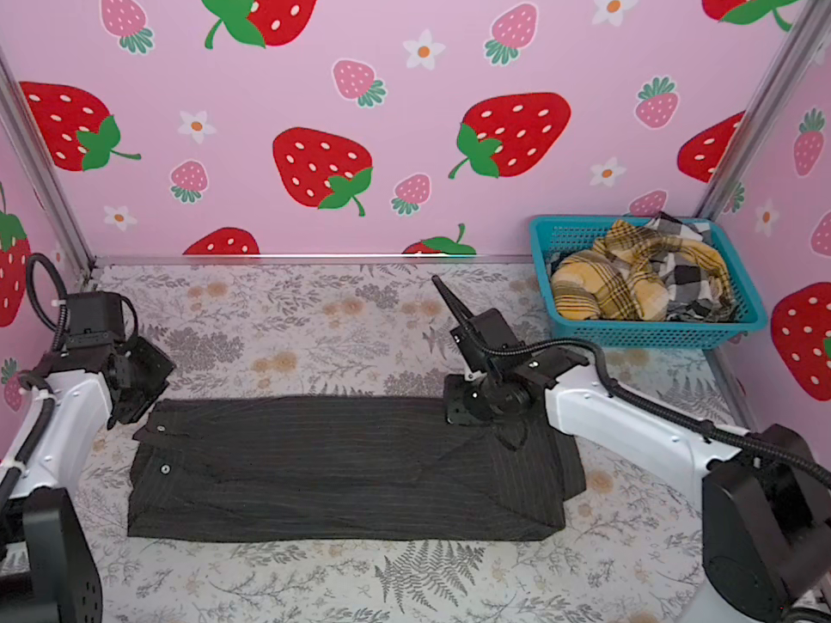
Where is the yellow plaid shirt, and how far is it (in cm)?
(620, 276), 107.3 cm
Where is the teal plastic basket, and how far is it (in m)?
(609, 280), 1.060 m
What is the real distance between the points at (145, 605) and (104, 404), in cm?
36.9
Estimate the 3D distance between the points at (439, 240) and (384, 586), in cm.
66.2
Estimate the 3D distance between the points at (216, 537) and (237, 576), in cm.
6.0
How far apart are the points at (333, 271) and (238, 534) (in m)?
0.531
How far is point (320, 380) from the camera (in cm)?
106.1
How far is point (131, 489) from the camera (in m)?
0.928
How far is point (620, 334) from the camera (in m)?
1.053
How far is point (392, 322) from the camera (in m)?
1.143
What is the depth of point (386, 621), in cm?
82.2
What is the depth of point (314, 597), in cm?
84.1
